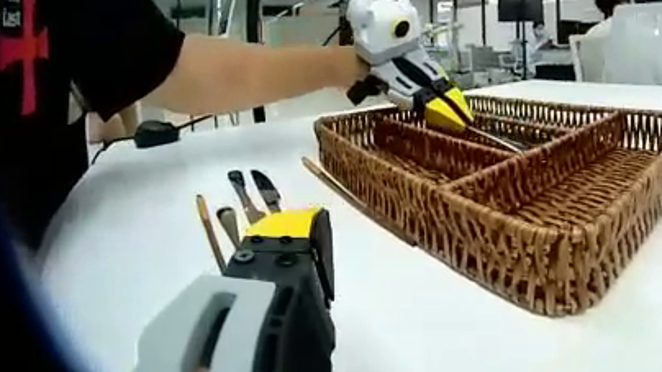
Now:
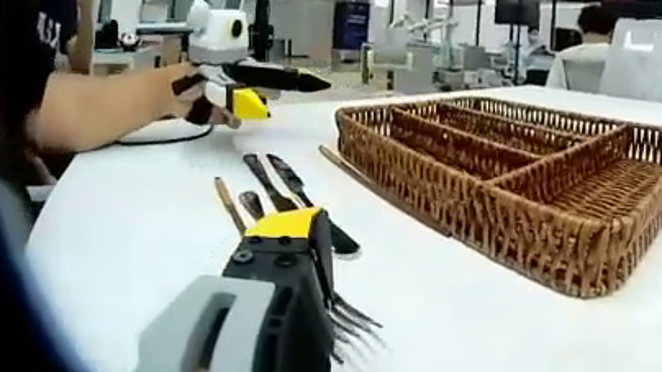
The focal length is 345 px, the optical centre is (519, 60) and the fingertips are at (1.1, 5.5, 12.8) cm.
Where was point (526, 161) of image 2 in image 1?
[496, 160]
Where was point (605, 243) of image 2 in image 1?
[566, 254]
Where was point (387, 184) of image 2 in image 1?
[359, 192]
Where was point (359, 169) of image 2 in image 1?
[337, 179]
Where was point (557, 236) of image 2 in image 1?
[513, 246]
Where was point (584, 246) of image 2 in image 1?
[541, 258]
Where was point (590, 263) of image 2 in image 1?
[553, 277]
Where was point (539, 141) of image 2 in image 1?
[526, 137]
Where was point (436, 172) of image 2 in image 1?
[395, 178]
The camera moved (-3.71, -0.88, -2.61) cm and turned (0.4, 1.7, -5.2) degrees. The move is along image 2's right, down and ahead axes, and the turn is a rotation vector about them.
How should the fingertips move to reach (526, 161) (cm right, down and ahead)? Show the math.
Same point in image 1: (496, 160)
Lens distortion: small
Without the rotation = (496, 160) rotated by (-0.4, -1.7, 5.2) degrees = (477, 160)
Disparity in x = 477 - 526 = -49 px
Pixels from centre = 477 - 519 = -42 px
Depth = (focal length × move right - pixels from centre × move ahead) / disparity = (345 × (-3.71) - (-42) × (-2.61)) / (-49) = (-1279.95 - 109.62) / (-49) = -1389.57 / (-49) = 28.4 cm
Right of the camera ≈ 0.6 cm
Down from the camera ≈ 8.6 cm
From the fingertips = (right, down, depth) - fingertips = (0.6, 8.6, 28.4) - (1.1, 5.5, 12.8) = (-0.5, 3.1, 15.6) cm
Between the fingers? no
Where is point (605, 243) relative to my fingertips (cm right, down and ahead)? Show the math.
Same point in image 1: (566, 254)
Lens distortion: too large to triangulate
Depth by eye ≈ 16.0 cm
Right of the camera ≈ 4.5 cm
Down from the camera ≈ 9.7 cm
From the fingertips = (right, down, depth) - fingertips = (4.5, 9.7, 16.0) - (1.1, 5.5, 12.8) = (3.4, 4.2, 3.2) cm
Between the fingers? no
